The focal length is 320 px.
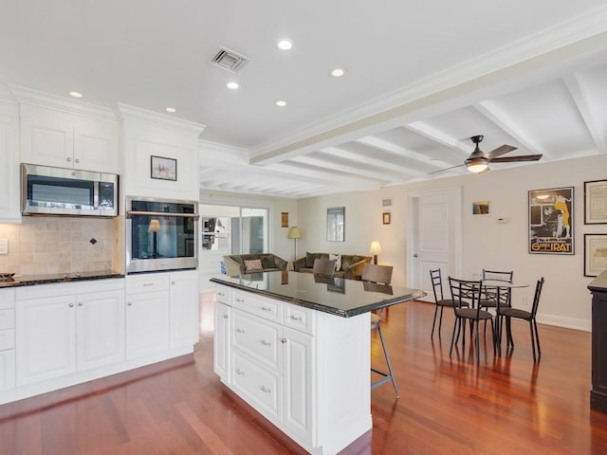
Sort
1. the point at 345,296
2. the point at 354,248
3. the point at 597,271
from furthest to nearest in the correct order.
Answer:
the point at 354,248 → the point at 597,271 → the point at 345,296

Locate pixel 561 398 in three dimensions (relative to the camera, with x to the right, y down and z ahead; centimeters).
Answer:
(212, 141, 262)

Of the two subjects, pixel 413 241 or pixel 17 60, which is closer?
pixel 17 60

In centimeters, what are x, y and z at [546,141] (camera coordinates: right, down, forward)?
(308, -109, 402)

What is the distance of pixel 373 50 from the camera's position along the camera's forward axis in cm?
215

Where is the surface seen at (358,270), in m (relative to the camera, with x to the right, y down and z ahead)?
(1.22, 0.95, 6.98)

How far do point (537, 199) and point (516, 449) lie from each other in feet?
13.5

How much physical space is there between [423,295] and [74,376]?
10.2ft

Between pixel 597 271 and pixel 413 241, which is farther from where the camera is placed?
pixel 413 241

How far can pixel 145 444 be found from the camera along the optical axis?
2.05 metres

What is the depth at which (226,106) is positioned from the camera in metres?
3.09

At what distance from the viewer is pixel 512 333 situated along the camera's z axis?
4332mm

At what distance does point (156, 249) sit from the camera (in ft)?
11.1

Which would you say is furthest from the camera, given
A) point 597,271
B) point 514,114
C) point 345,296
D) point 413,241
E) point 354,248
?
point 354,248

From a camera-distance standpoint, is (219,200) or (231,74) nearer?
(231,74)

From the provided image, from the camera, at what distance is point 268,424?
224 cm

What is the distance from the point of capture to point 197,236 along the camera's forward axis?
3.82m

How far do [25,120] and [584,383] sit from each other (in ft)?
18.2

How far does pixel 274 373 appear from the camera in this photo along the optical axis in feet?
7.13

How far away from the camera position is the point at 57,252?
124 inches

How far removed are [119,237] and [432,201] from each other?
212 inches

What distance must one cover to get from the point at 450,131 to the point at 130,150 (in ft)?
11.5

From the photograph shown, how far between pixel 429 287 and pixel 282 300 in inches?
201
